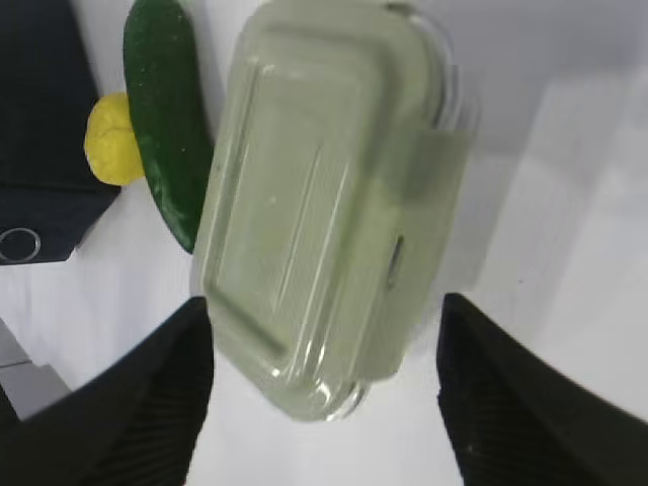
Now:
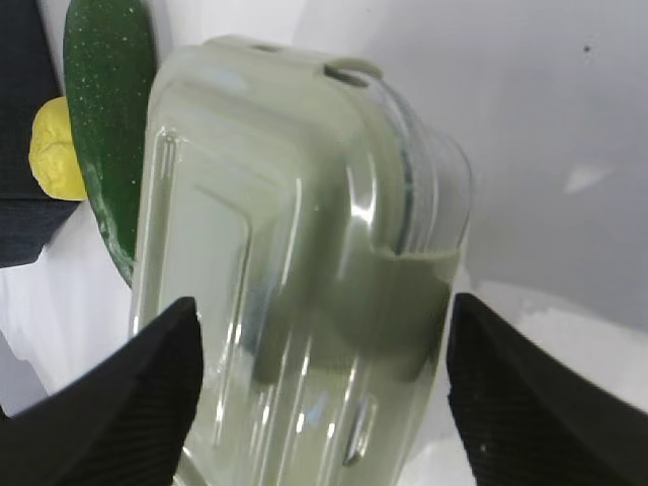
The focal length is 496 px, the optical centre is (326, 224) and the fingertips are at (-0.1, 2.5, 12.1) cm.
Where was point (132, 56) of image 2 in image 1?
[180, 51]
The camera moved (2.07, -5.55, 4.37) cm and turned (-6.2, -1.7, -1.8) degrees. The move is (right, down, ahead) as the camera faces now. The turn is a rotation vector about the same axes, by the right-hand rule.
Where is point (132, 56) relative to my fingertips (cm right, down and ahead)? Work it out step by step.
Same point in image 1: (180, 51)
Lens distortion: small
Without the rotation = (180, 51) rotated by (6.2, 1.7, 1.8) degrees = (196, -15)
Shift in y = -15 - 56 = -71 px
Pixels from centre = -15 - 224 = -239 px
Depth = (focal length × move down - pixels from centre × move ahead) / shift = (496 × (-5.55) - (-239) × 4.37) / (-71) = (-2752.8 - (-1044.43)) / (-71) = -1708.37 / (-71) = 24.1 cm
Right of the camera = (x - centre x) × depth / focal length = (132 - 326) × 24.1 / 496 = -9.4 cm
Down from the camera = (y - centre y) × depth / focal length = (56 - 224) × 24.1 / 496 = -8.2 cm
Offset = (right, down, depth) - fingertips = (-9.4, -8.2, 24.1) - (-0.1, 2.5, 12.1) = (-9.3, -10.7, 12.0) cm
Would the fingertips close on that exact spot? no
